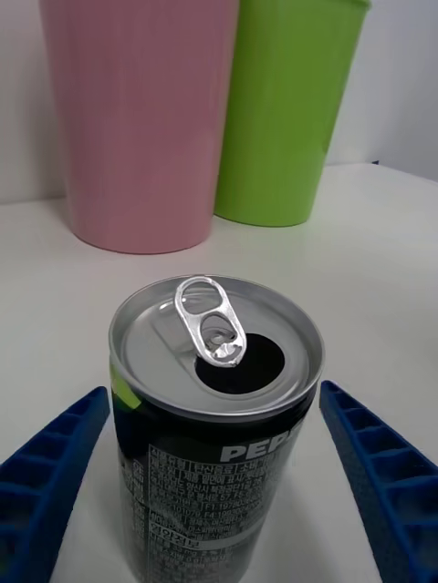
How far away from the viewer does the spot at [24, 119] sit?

~374 millimetres.

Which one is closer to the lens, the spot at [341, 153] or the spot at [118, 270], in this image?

The spot at [118, 270].

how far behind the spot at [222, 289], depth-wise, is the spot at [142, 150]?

~181 millimetres.

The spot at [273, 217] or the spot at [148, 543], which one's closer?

The spot at [148, 543].

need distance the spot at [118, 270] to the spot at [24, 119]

~212 millimetres.

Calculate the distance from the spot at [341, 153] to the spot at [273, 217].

~404 millimetres.

